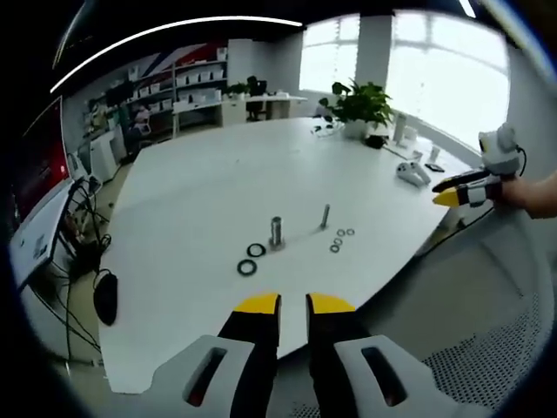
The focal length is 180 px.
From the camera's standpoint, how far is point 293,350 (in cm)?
20.6

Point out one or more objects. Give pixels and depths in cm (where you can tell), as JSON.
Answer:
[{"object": "thick threaded stud", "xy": [277, 232], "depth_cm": 32.1}, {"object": "mesh chair seat", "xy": [486, 374]}, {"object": "white table", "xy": [217, 184], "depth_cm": 51.6}]

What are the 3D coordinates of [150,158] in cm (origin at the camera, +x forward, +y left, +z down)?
(70.4, 69.8, -27.4)

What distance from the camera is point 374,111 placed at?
83.1 cm

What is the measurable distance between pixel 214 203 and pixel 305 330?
1.192 ft

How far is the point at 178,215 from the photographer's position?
0.403 meters

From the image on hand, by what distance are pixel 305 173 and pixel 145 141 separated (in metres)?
4.487

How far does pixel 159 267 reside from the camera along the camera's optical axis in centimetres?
28.6

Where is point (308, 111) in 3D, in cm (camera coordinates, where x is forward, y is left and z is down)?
(367.4, -42.0, -227.0)

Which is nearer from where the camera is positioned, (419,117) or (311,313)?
(311,313)

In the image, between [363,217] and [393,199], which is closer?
[363,217]

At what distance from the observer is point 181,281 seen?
0.895ft

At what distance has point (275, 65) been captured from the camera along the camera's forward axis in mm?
3926

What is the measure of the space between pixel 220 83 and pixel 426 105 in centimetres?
494.4

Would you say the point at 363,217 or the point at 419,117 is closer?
the point at 363,217

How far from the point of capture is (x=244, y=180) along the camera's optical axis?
534 mm

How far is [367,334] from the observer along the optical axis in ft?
0.203

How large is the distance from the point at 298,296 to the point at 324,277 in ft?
0.190
